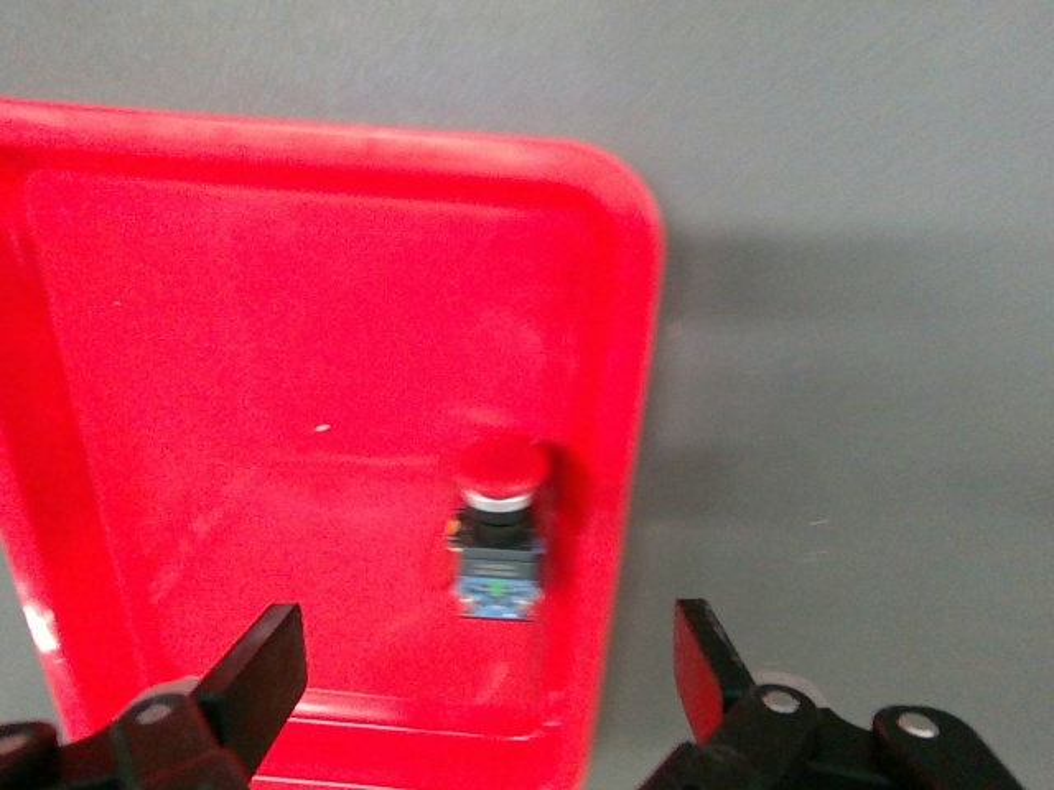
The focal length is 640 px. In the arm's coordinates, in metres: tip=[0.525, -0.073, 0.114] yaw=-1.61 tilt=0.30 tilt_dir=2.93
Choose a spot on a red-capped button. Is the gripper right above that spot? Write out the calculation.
Red-capped button: at (499, 468)
Where the gripper would land: (519, 458)
Error right in the image ≈ -0.008 m
Error up in the image ≈ -0.003 m
Image right, in the arm's axes = (cos(yaw), sin(yaw)) = (cos(-1.61), sin(-1.61)) = (-0.039, -0.999)
Image up, in the arm's axes = (-sin(yaw), cos(yaw)) = (0.999, -0.039)
Move = error right * image right + error up * image up = -0.008 * (-0.039, -0.999) + (-0.003) * (0.999, -0.039) = (-0.003, 0.008) m
New position = tip + move = (0.525, -0.073) + (-0.003, 0.008) = (0.522, -0.065) m
Distance to move = sqrt((-0.003)^2 + 0.008^2) = 0.009 m
Lined up (within 0.02 m)? 0.009 < 0.02, so yes
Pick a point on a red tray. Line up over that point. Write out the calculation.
Red tray: at (265, 320)
Where the gripper would land: (519, 458)
Error right in the image ≈ -0.102 m
Error up in the image ≈ 0.056 m
Image right, in the arm's axes = (cos(yaw), sin(yaw)) = (cos(-1.61), sin(-1.61)) = (-0.039, -0.999)
Image up, in the arm's axes = (-sin(yaw), cos(yaw)) = (0.999, -0.039)
Move = error right * image right + error up * image up = -0.102 * (-0.039, -0.999) + 0.056 * (0.999, -0.039) = (0.060, 0.100) m
New position = tip + move = (0.525, -0.073) + (0.060, 0.100) = (0.585, 0.027) m
Distance to move = sqrt(0.060^2 + 0.100^2) = 0.117 m
Lined up already (within 0.02 m)? 0.117 >= 0.02, so no
